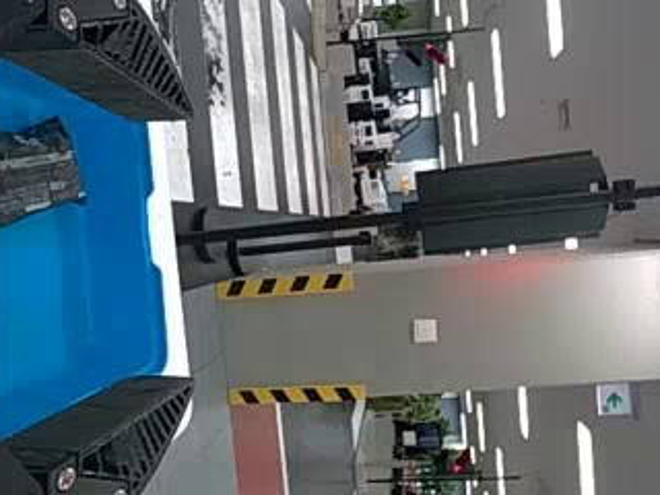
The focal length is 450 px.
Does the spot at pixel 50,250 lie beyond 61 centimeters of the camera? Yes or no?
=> No
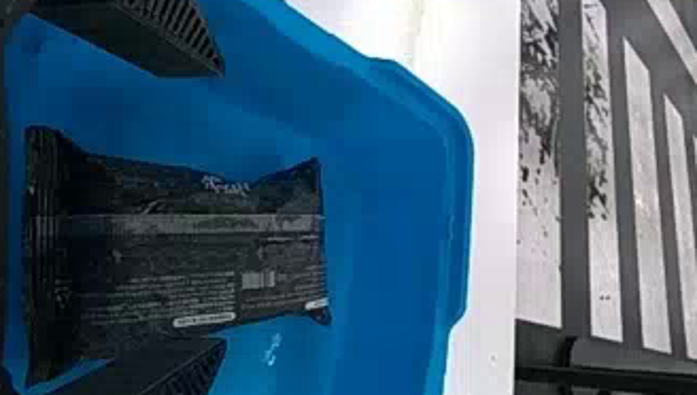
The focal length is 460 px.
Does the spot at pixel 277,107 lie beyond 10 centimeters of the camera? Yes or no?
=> Yes
